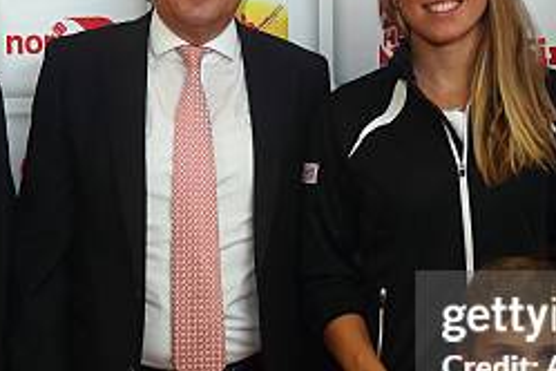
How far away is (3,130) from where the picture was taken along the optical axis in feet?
7.71

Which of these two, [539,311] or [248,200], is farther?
[248,200]

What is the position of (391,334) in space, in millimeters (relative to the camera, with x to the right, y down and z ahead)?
(201, 262, 2107)

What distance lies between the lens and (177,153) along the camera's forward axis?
7.58 feet

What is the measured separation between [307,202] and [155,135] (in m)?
0.34

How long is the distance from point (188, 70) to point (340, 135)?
359mm

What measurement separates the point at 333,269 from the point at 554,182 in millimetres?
426

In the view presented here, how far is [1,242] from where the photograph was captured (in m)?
2.28

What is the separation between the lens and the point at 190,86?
2.35 meters

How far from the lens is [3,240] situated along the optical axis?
229 cm

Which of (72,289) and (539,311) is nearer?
(539,311)

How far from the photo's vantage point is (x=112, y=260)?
2289 millimetres

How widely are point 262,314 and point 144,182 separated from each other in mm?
341

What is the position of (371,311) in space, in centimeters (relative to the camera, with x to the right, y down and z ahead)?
(17, 23, 215)

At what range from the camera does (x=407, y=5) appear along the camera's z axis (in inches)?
85.4

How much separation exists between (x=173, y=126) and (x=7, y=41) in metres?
0.70

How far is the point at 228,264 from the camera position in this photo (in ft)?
7.60

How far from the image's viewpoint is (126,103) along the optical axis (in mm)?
2314

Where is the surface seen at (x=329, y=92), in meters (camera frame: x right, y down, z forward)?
(0.10, -0.19, 2.40)

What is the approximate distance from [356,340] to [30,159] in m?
0.74
